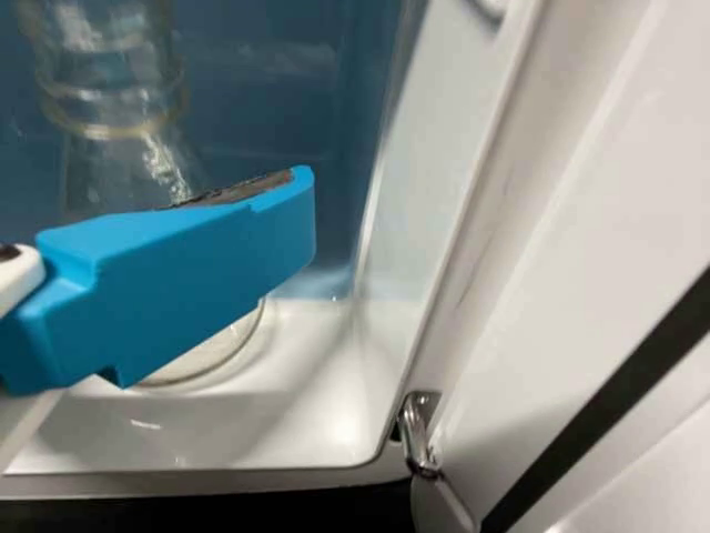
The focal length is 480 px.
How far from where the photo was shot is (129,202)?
0.475 ft

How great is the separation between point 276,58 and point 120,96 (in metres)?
0.14

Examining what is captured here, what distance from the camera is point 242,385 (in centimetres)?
19.7

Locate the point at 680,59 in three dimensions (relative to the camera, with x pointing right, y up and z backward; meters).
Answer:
(0.046, 0.029, -0.067)

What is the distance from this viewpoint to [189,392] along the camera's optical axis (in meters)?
0.19

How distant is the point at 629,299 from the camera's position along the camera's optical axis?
8.2cm

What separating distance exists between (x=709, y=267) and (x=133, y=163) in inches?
5.34

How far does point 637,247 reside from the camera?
78 mm

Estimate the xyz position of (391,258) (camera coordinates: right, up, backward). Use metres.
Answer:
(0.013, 0.003, -0.158)

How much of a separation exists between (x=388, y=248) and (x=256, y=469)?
93mm

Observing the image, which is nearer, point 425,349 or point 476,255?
point 476,255

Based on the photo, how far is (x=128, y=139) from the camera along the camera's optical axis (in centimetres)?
13.4

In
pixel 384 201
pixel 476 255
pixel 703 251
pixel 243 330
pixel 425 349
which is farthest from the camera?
pixel 243 330

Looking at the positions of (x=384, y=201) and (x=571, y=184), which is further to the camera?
(x=384, y=201)

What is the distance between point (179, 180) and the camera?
15.1 cm

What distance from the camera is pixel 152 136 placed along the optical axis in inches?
5.40

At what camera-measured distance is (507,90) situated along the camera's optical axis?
0.08 m

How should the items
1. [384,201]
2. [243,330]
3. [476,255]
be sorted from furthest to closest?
[243,330]
[384,201]
[476,255]

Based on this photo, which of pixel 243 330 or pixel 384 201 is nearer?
pixel 384 201

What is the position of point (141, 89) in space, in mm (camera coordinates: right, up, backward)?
(-55, 46, -127)

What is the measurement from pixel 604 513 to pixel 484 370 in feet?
0.12

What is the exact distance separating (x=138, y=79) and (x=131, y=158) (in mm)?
22

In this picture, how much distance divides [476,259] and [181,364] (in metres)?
0.14
